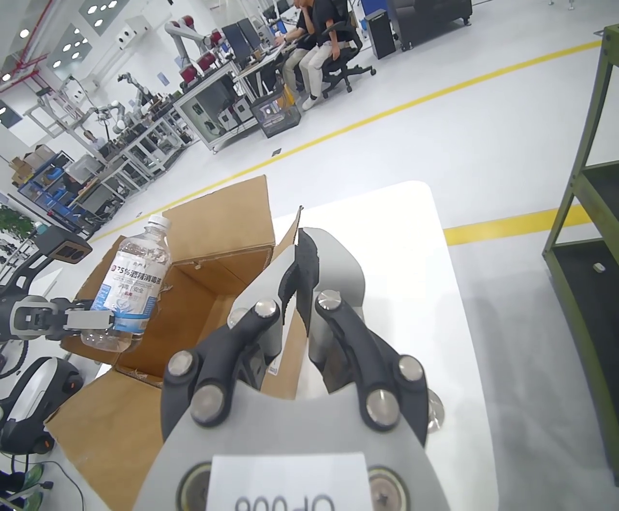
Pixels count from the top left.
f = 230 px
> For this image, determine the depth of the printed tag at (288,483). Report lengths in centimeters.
4.4 centimeters
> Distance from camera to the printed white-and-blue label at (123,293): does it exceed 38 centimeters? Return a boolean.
false
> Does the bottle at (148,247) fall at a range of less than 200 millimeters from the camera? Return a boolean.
false
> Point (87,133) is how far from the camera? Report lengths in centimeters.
439.5 centimeters
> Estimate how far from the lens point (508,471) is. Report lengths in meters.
0.561 meters
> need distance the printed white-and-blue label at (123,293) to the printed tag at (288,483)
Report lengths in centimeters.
31.8 centimeters
